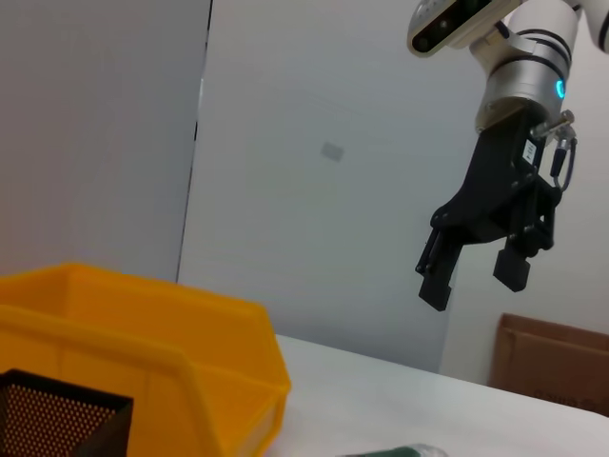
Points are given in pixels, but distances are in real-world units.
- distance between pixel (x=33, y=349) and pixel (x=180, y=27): 51.1 centimeters
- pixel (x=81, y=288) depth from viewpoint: 51.6 centimeters
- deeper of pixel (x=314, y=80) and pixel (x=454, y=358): pixel (x=454, y=358)
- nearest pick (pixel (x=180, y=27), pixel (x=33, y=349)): pixel (x=33, y=349)
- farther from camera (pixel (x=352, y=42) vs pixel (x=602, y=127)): pixel (x=602, y=127)
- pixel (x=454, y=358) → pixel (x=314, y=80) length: 219.7 centimeters
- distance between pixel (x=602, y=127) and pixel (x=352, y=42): 215.2 centimeters
